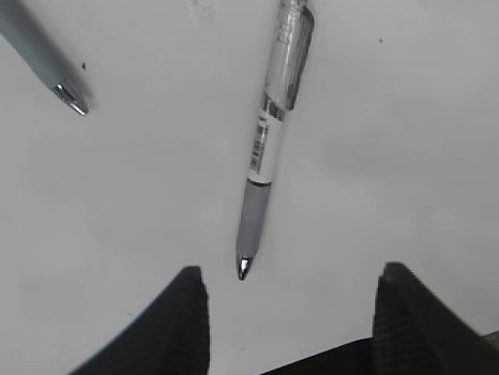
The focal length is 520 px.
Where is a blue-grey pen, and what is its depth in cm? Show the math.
Location: (2, 8)
Edge pixels: (3, 34), (27, 15)
Size in pixels = √((27 - 3)² + (34 - 15)²) = 31 px
True size ≈ 1.2 cm
Distance = focal length · true size / size in pixels = 520 · 1.2 / 31 = 20.1 cm
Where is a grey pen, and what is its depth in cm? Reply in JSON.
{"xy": [295, 18], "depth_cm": 21.4}
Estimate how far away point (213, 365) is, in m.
0.293
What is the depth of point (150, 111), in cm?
23.7
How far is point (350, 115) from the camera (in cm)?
23.8
